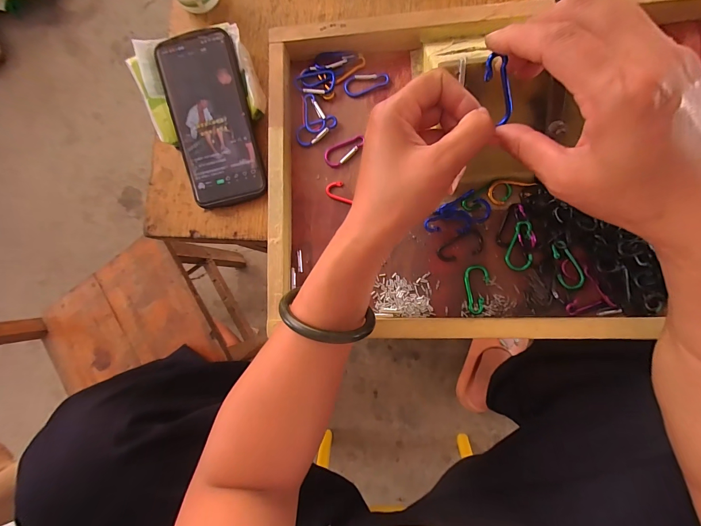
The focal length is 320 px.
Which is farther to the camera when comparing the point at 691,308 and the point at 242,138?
the point at 242,138

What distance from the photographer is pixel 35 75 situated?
104.3cm

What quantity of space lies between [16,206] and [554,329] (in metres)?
1.418

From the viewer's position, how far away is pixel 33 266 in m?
0.949

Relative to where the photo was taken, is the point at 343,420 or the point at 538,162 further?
the point at 343,420

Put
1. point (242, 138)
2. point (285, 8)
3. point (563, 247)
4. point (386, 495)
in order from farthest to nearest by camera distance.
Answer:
point (386, 495) > point (285, 8) > point (242, 138) > point (563, 247)

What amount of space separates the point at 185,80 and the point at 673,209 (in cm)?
40.2

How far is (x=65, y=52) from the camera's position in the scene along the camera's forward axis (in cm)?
106.0

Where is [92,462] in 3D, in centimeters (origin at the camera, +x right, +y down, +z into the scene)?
(-20.1, 15.6, 25.2)

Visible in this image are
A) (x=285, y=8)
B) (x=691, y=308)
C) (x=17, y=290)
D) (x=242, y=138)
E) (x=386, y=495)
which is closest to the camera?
(x=691, y=308)

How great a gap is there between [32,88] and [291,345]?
1.405 metres

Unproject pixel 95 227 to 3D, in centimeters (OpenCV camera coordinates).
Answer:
(-74.5, -10.5, 94.4)

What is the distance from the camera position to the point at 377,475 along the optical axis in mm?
785

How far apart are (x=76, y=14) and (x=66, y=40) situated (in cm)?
9.4

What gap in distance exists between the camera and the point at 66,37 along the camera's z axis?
3.542 feet

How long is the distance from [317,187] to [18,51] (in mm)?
1435

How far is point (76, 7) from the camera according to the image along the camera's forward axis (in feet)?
3.532

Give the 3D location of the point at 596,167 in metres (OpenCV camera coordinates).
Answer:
(0.124, -0.048, 0.162)

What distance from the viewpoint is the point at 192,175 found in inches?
13.39

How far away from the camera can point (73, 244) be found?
36.39 inches

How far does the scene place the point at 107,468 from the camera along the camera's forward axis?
0.834 feet

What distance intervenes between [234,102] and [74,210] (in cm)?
90.7

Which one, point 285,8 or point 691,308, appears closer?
point 691,308
